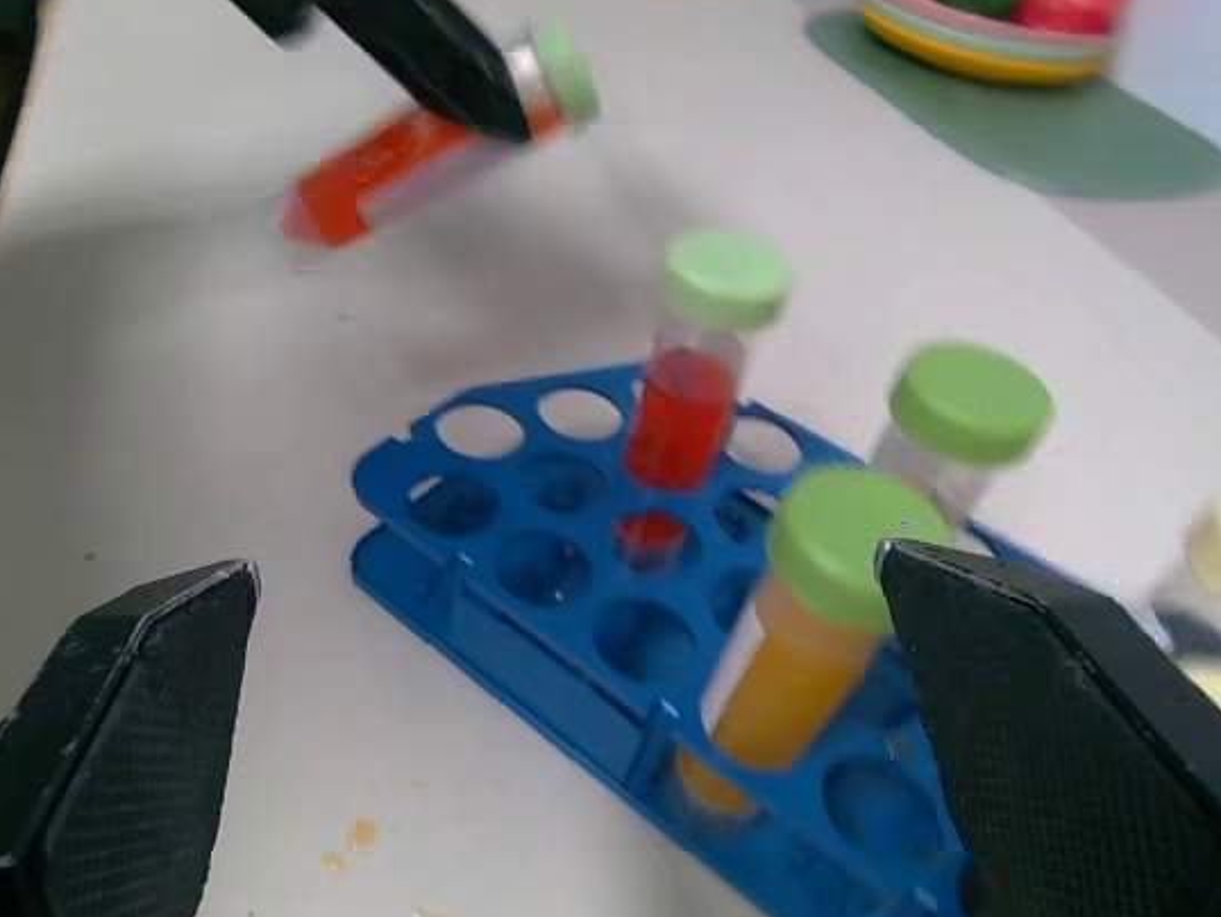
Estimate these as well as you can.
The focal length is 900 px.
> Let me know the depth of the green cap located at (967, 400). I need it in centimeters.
Roughly 20.1 centimeters.
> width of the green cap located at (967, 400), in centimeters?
That'd be about 3.2 centimeters.
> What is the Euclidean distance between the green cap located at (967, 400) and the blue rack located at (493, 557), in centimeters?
Just about 12.4 centimeters.
